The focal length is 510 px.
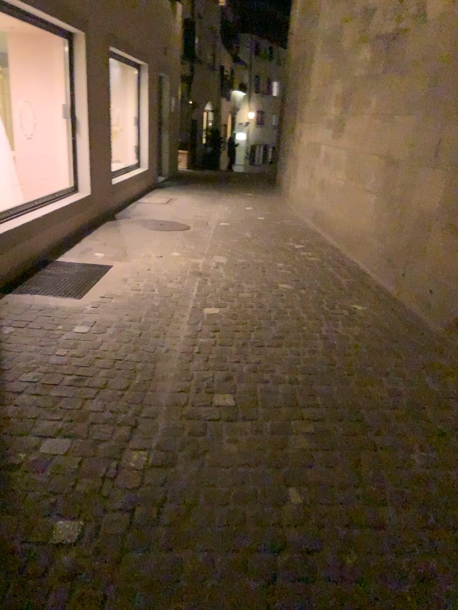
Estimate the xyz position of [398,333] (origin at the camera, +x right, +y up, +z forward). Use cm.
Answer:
(111, -23, 332)

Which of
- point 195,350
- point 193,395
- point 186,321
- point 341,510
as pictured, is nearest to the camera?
point 341,510

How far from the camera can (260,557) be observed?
1636 millimetres

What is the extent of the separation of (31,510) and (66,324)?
165 cm

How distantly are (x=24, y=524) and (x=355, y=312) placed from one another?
8.59 ft

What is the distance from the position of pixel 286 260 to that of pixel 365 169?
1169 millimetres

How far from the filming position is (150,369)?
2777 mm

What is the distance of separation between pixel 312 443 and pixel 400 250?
2.38m

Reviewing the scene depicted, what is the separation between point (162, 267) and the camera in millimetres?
4559

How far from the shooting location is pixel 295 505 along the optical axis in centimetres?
185

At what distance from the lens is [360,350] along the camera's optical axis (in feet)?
10.1

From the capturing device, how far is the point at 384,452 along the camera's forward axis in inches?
84.6

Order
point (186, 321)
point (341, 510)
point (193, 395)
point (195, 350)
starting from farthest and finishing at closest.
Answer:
1. point (186, 321)
2. point (195, 350)
3. point (193, 395)
4. point (341, 510)

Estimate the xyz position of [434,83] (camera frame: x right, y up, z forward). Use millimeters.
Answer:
(1493, 1559, 3676)

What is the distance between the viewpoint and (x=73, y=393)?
250 centimetres

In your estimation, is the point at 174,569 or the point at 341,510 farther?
the point at 341,510

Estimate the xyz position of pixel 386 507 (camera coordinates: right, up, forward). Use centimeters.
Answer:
(58, -76, 185)

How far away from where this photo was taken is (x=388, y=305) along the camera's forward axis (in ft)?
12.6

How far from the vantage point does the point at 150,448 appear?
7.06 feet

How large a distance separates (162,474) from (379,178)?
3547 millimetres

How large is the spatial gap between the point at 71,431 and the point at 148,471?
429 millimetres

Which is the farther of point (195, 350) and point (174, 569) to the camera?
point (195, 350)
